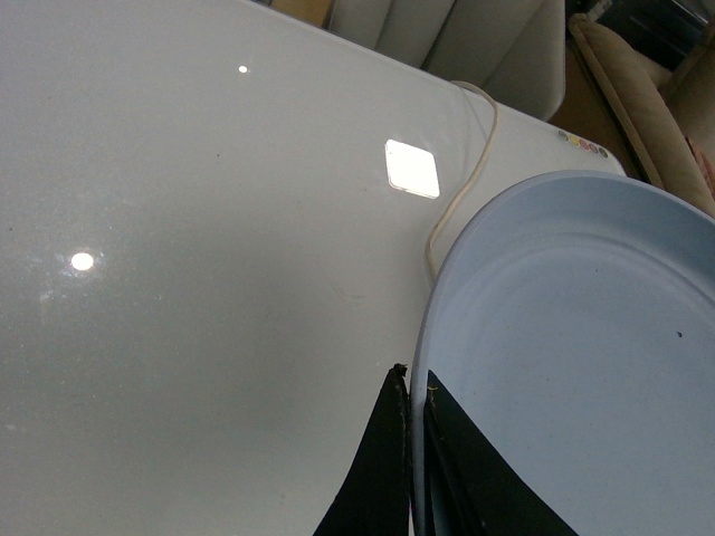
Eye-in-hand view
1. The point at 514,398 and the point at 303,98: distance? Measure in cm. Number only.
46.6
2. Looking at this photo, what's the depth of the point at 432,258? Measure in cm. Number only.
47.8
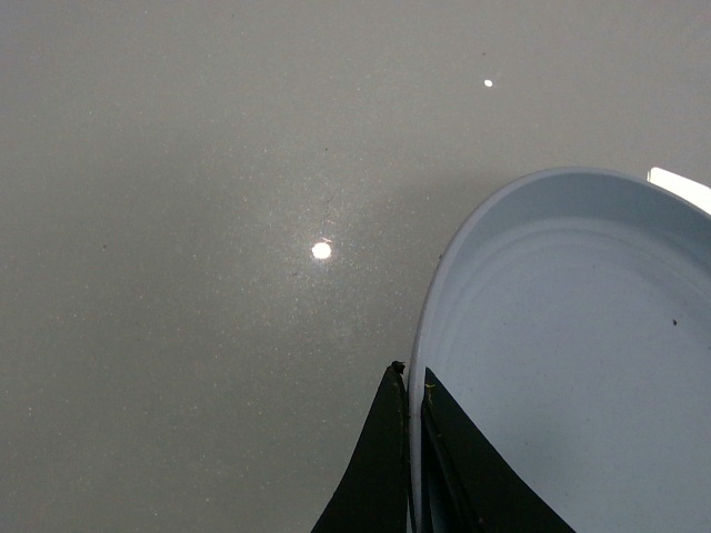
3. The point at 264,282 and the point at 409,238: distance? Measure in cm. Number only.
6.0
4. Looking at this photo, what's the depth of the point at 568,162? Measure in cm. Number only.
21.1
